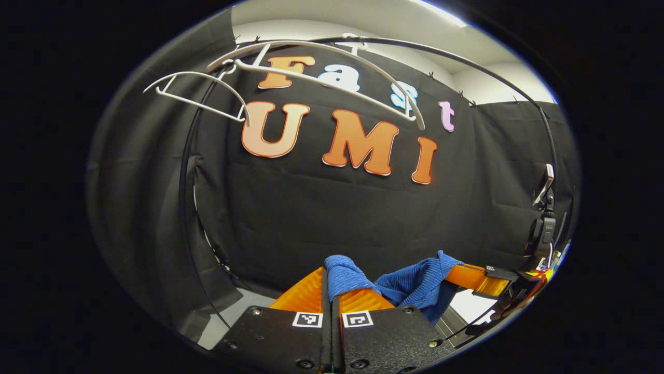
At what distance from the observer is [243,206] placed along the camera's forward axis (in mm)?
746

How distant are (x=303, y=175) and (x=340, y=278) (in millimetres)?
661

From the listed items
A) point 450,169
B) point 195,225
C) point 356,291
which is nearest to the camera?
point 356,291

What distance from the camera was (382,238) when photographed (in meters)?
0.803

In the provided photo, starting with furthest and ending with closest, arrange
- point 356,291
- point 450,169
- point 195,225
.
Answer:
1. point 450,169
2. point 195,225
3. point 356,291

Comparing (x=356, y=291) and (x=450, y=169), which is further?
(x=450, y=169)

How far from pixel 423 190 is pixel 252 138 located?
0.899 metres

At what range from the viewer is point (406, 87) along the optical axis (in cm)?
70.4

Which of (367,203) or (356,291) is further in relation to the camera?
(367,203)

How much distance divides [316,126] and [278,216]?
51.5 cm

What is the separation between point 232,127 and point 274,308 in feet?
2.906

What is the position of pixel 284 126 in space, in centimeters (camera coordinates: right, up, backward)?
(-21.7, 32.8, -69.2)

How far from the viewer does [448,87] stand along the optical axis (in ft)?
2.278

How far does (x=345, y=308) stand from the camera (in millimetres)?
74

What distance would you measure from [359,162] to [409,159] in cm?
26.5

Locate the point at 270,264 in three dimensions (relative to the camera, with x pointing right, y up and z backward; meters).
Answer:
(-0.342, -0.478, -0.804)

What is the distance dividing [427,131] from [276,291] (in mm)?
1421

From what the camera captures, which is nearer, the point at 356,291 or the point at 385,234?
the point at 356,291

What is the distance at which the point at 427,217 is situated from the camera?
0.789 meters

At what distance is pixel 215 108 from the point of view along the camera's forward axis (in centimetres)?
61.5

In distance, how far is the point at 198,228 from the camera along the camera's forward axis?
0.646 meters

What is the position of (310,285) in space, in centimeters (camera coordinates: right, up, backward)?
(-1.5, -8.0, -10.2)

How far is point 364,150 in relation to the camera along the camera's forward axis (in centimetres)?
74.1
